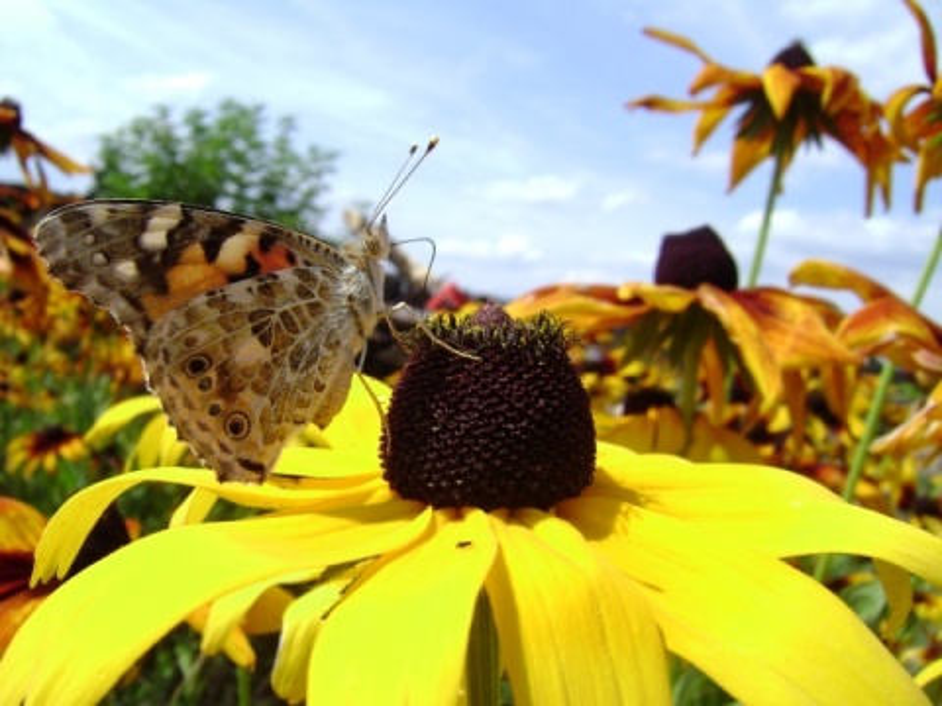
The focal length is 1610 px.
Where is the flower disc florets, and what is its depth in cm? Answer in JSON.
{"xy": [489, 416], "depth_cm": 14.1}
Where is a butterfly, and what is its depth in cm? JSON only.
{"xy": [224, 316], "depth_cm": 15.9}
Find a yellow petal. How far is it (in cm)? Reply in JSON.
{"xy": [238, 493], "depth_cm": 14.3}
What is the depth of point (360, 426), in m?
0.167
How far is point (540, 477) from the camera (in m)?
0.138
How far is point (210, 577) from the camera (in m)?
0.121
